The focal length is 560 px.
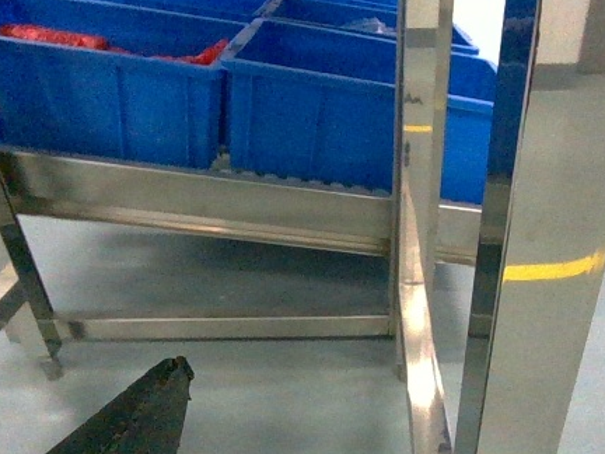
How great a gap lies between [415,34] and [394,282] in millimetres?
353

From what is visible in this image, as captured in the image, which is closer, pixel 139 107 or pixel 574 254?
pixel 574 254

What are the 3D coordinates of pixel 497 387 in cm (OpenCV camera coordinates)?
(7.9, 6.5, 22.0)

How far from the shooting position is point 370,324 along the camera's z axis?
932 mm

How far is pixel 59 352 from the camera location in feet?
3.29

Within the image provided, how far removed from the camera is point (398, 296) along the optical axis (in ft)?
2.56

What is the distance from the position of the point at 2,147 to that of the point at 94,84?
175 mm

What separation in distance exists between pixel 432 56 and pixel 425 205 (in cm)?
19.1

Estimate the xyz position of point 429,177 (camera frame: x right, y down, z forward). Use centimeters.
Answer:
(16.5, -6.4, 72.1)

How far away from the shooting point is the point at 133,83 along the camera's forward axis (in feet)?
2.79

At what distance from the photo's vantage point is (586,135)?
167 mm

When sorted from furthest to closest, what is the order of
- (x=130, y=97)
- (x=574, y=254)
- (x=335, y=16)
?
(x=335, y=16) → (x=130, y=97) → (x=574, y=254)

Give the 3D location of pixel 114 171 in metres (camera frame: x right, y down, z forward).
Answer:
(-0.279, -0.082, 0.876)

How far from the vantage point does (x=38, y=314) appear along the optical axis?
0.89 metres

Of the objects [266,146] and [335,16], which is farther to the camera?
[335,16]

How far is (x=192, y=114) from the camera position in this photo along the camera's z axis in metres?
0.87

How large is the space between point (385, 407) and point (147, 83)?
0.60m

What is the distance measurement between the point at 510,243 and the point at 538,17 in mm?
74

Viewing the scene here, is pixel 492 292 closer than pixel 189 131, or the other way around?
pixel 492 292

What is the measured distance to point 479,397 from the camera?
0.751 feet

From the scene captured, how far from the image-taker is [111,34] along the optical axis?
1145 millimetres

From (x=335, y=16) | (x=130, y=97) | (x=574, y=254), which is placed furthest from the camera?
(x=335, y=16)

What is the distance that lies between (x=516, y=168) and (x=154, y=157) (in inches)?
31.55
